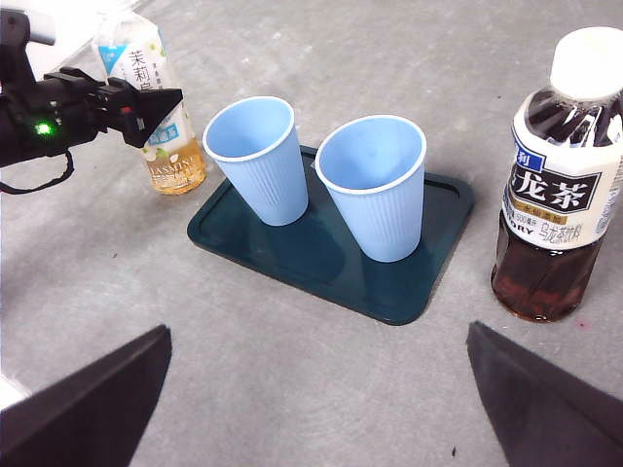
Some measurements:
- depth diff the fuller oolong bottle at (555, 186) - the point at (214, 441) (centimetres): -12
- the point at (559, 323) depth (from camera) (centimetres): 33
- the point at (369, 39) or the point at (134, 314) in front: point at (134, 314)
